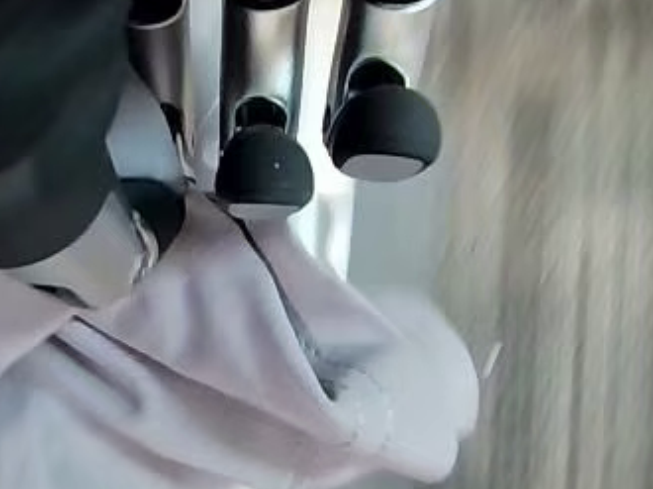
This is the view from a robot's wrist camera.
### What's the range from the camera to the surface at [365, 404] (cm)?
around 15.5 cm

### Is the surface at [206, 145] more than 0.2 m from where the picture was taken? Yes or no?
no

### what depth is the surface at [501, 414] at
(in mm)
around 379 mm

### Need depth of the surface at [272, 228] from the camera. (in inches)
around 5.4 in

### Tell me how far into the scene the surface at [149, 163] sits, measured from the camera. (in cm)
around 11.5 cm

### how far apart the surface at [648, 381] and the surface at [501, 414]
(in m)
around 0.072 m

